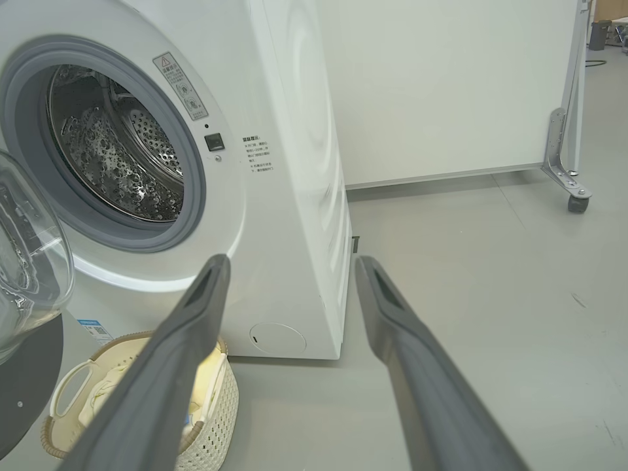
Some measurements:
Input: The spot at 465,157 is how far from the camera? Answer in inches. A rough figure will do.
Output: approx. 38 inches
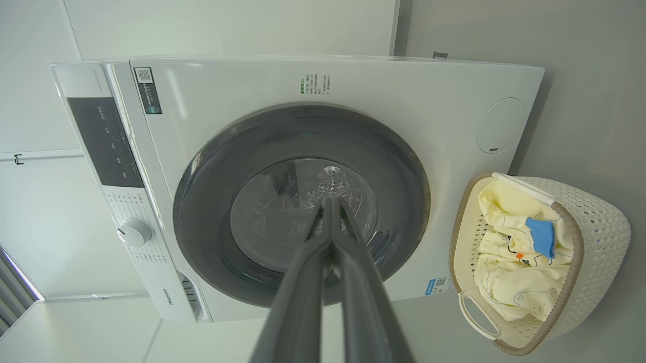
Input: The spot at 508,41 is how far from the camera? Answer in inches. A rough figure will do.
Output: approx. 20 inches
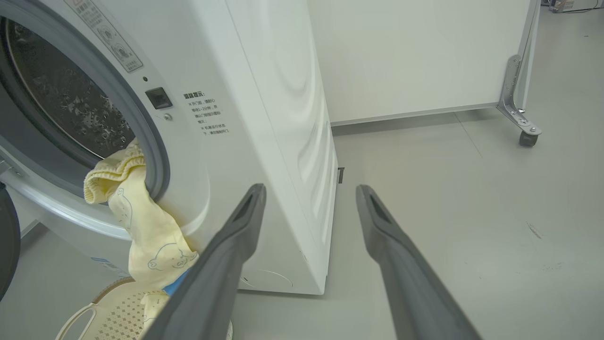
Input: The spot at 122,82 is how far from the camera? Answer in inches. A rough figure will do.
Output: approx. 9 inches
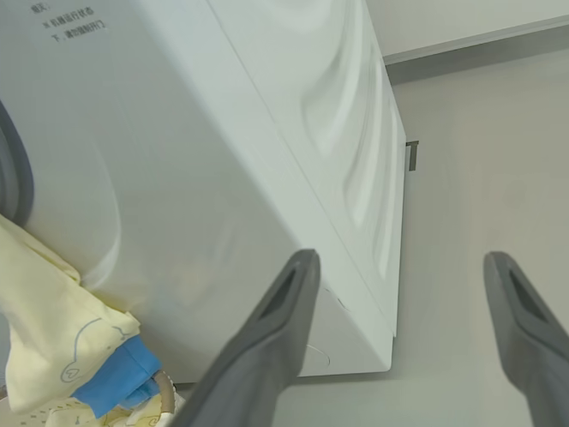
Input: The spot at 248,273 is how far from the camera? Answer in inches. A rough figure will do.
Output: approx. 13 inches
